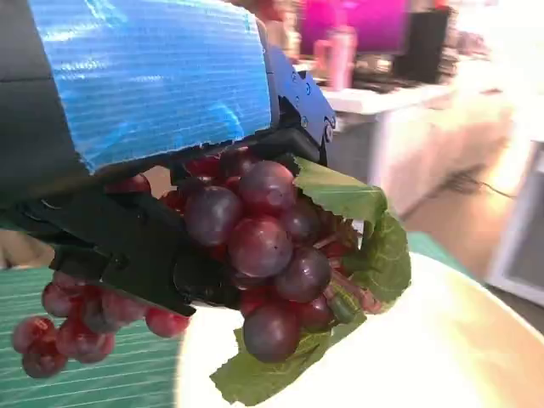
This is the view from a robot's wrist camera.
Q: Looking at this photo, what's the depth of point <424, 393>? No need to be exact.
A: 24 cm
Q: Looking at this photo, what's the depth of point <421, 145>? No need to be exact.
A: 187 cm
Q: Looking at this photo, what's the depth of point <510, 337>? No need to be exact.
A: 24 cm
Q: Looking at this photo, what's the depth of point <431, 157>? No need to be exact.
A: 204 cm
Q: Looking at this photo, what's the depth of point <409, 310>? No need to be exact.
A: 30 cm
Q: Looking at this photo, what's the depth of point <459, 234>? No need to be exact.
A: 184 cm
